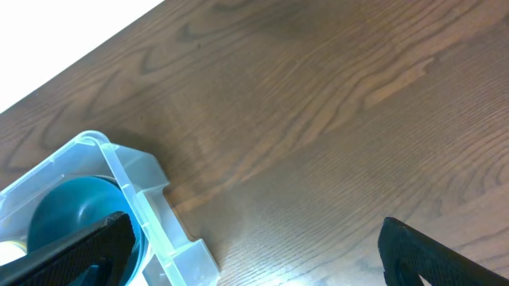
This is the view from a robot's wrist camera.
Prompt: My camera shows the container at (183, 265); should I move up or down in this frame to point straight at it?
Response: down

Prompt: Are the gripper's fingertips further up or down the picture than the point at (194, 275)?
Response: up

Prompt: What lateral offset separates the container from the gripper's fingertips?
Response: left: 8.5 cm

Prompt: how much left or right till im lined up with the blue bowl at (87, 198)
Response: left: 25.1 cm

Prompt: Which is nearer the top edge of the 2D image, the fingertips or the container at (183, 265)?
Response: the fingertips

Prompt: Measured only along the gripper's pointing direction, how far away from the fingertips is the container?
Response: 15.0 cm

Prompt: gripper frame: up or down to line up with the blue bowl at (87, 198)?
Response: down

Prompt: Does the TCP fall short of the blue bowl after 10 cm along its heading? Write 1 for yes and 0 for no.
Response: 1

